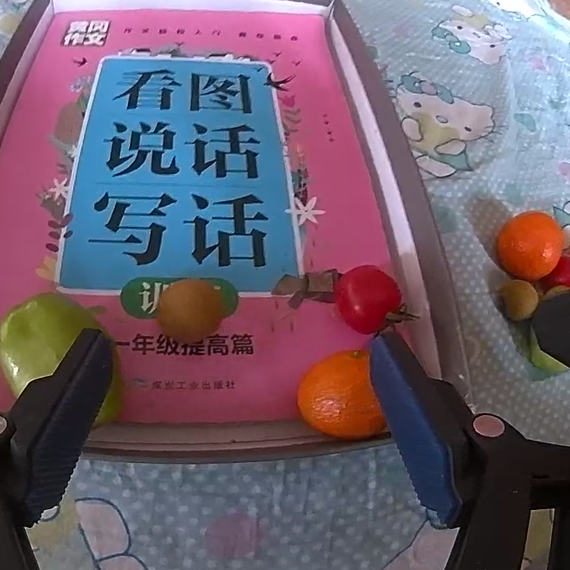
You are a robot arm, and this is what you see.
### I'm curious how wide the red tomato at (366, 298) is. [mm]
27 mm

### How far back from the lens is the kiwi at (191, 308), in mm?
166 mm

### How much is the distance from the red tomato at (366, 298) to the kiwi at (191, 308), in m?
0.073 m

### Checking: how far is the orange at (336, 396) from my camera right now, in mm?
143 mm

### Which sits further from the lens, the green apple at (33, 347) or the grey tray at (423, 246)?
the grey tray

